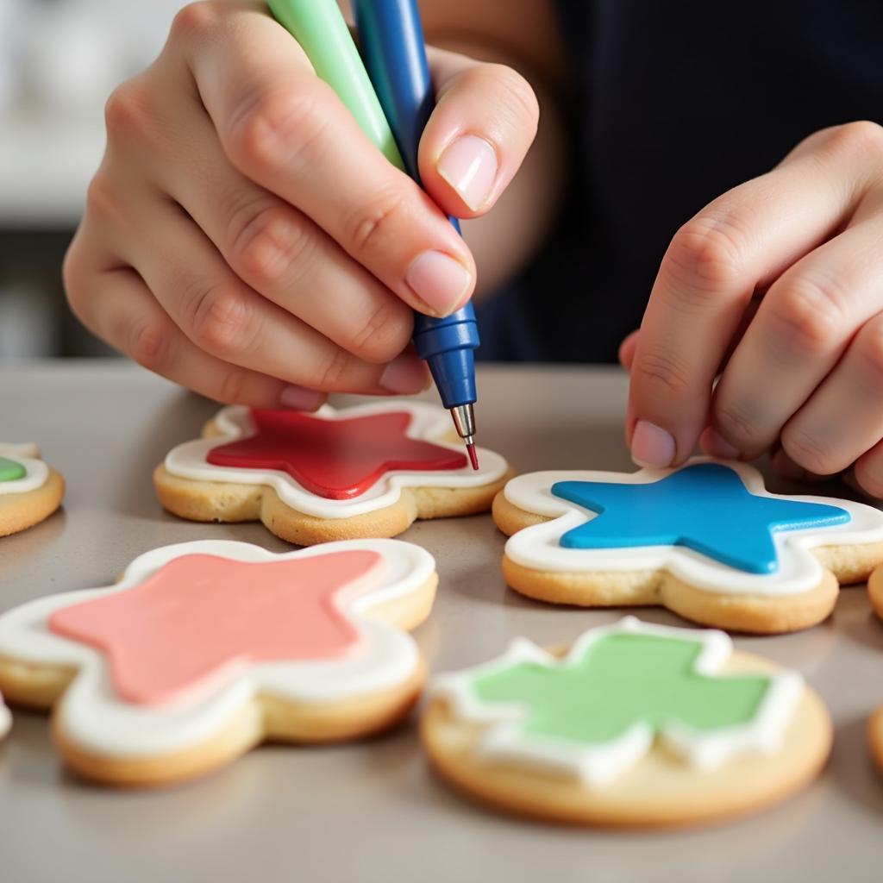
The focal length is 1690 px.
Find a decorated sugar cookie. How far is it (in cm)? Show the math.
Position in the image: (626, 729)
Edges: (421, 729), (831, 729)
Span in pixels = 831 - 421 = 410 px
True span ≈ 6.5 cm
Distance from the camera = focal length · true span / span in pixels = 1690 · 6.5 / 410 = 26.8 cm
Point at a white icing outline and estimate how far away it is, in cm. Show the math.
Position in the image: (633, 738)
Edges: (432, 693), (792, 711)
Span in pixels = √((792 - 432)² + (711 - 693)²) = 360 px
True span ≈ 5.6 cm
Distance from the camera = focal length · true span / span in pixels = 1690 · 5.6 / 360 = 26.3 cm
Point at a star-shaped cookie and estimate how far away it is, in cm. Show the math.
Position in the image: (328, 472)
Edges: (153, 475), (506, 467)
Span in pixels = √((506 - 153)² + (475 - 467)²) = 353 px
True span ≈ 7.9 cm
Distance from the camera = focal length · true span / span in pixels = 1690 · 7.9 / 353 = 37.8 cm
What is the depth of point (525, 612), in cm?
32.5
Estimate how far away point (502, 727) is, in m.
0.267
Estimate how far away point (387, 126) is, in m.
0.364
